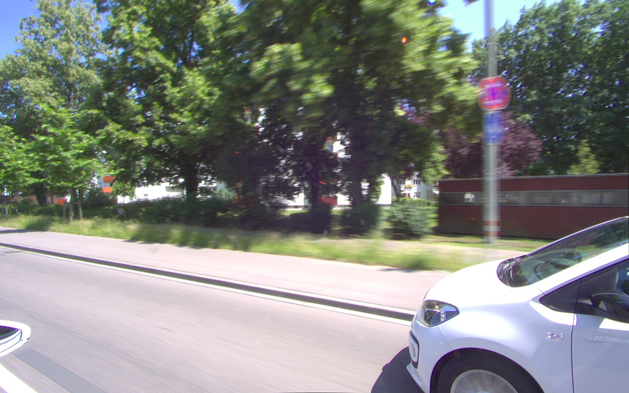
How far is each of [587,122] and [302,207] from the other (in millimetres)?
31785

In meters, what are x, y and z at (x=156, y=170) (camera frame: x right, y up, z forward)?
(-9.79, 1.88, 19.81)

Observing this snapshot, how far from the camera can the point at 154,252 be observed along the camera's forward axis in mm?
8953

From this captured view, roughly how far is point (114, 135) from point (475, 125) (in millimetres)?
17724

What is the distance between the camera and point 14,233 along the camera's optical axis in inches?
564

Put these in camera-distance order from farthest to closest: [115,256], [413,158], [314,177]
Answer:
[314,177] > [413,158] > [115,256]

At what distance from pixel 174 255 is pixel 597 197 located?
13.6m

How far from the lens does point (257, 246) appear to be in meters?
9.05

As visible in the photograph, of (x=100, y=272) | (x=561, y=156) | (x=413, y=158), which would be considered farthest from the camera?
(x=561, y=156)

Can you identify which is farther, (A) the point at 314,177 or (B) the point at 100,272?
(A) the point at 314,177

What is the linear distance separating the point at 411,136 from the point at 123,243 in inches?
525

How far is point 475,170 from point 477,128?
9511 mm

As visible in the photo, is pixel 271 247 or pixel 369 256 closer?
pixel 369 256

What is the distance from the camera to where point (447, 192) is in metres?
13.8

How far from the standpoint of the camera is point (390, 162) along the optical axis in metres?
14.2

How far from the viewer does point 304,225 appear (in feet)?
42.7

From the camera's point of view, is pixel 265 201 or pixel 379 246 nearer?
pixel 379 246

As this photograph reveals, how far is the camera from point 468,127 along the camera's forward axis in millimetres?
12273

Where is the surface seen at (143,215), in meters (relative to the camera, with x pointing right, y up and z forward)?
(-9.96, -0.74, 18.67)

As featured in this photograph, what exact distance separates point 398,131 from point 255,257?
385 inches

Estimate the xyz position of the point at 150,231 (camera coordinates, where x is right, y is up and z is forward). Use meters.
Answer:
(-6.03, -1.03, 11.78)

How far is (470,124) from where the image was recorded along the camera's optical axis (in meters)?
12.5

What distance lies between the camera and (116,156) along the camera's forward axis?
17.7 m
